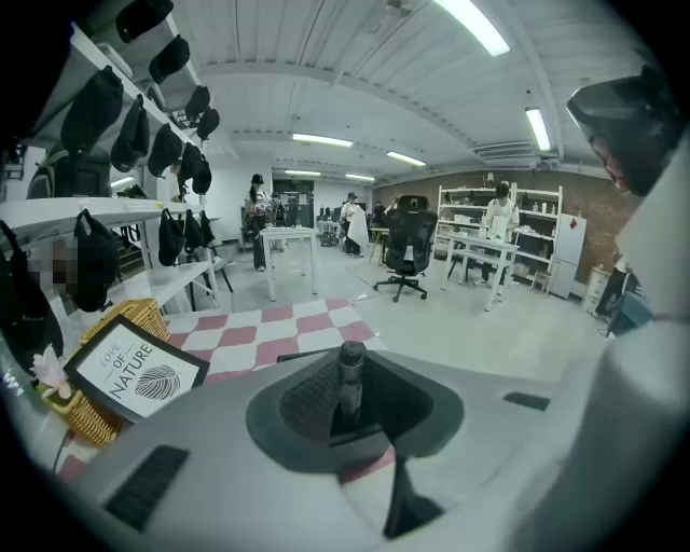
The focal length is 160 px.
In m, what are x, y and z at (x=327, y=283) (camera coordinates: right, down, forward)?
(-0.285, 0.138, 2.250)

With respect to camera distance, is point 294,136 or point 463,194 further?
point 463,194

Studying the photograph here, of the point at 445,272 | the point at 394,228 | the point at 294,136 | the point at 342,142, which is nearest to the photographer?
the point at 394,228

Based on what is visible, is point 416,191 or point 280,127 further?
point 416,191

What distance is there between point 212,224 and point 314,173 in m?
3.50

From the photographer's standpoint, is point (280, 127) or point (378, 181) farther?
point (378, 181)

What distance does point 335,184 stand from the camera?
17.057 ft

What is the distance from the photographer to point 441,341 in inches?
45.72

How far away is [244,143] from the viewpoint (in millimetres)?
2861

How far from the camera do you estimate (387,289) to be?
2.08 metres

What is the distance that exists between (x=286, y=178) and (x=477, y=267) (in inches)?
246.43

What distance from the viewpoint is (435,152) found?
11.264 feet

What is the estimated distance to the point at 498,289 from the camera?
1929 mm

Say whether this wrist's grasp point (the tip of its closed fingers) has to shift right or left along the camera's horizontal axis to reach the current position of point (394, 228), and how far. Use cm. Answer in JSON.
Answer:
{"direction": "right", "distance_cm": 47.2}

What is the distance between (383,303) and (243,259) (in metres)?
3.28

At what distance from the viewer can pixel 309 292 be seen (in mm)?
1960

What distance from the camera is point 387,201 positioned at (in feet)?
17.69

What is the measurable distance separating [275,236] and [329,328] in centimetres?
144.3

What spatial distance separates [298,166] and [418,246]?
16.712 ft

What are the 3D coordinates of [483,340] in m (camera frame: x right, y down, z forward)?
(1.183, 0.586, 1.115)

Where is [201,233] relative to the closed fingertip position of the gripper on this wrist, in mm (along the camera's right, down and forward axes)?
(-900, -296, 669)

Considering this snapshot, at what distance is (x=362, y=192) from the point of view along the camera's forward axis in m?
5.42

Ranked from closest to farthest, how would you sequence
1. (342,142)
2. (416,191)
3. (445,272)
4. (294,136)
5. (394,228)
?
(394,228), (445,272), (294,136), (342,142), (416,191)

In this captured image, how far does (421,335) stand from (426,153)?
472.9cm

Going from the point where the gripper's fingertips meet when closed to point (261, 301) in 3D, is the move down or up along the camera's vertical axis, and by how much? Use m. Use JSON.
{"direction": "down", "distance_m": 0.265}

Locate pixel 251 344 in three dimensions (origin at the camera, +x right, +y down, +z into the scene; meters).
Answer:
(-0.204, 0.152, 0.301)

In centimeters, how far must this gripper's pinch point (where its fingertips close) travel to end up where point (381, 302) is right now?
171.4
